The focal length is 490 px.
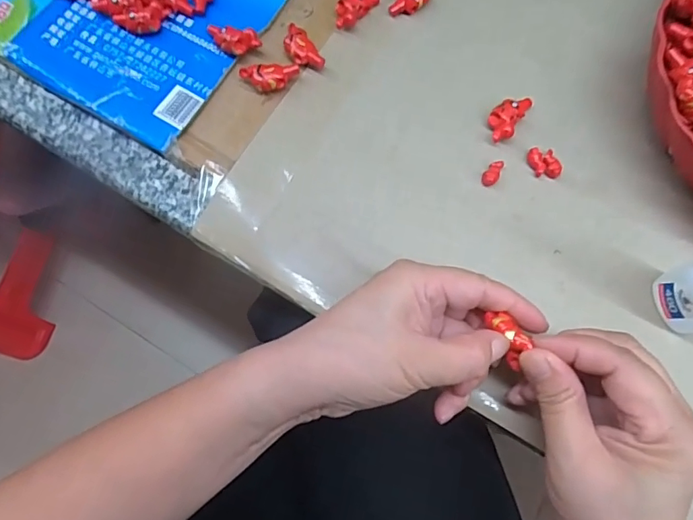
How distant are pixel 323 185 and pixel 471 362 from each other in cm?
14.8

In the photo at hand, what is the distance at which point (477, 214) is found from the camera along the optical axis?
0.301 m

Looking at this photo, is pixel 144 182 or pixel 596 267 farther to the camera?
pixel 144 182

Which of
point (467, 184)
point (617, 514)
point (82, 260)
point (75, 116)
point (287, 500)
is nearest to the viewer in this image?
point (617, 514)

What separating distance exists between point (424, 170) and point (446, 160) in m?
0.016

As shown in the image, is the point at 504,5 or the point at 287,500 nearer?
the point at 287,500

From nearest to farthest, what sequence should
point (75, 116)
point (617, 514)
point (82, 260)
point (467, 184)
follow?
1. point (617, 514)
2. point (467, 184)
3. point (75, 116)
4. point (82, 260)

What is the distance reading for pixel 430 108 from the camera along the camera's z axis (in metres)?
0.323

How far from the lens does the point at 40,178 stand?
2.959 ft

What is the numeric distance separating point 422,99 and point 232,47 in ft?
0.432

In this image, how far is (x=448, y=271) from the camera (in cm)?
24.3

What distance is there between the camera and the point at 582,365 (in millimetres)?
224

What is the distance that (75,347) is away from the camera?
43.24 inches

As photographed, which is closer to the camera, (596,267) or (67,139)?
(596,267)

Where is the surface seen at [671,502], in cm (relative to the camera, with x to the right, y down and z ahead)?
(13.2, 9.9, 20.0)

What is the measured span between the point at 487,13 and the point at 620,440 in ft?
0.938

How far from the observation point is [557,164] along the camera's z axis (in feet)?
1.000

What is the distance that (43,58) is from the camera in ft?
1.120

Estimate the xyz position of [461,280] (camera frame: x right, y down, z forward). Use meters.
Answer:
(0.057, 0.010, 0.241)

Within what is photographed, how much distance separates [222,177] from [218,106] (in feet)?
0.169

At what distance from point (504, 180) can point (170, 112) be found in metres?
0.220

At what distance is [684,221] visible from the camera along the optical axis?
28.8 cm

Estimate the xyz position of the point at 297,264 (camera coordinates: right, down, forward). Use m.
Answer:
(-0.030, 0.003, 0.299)
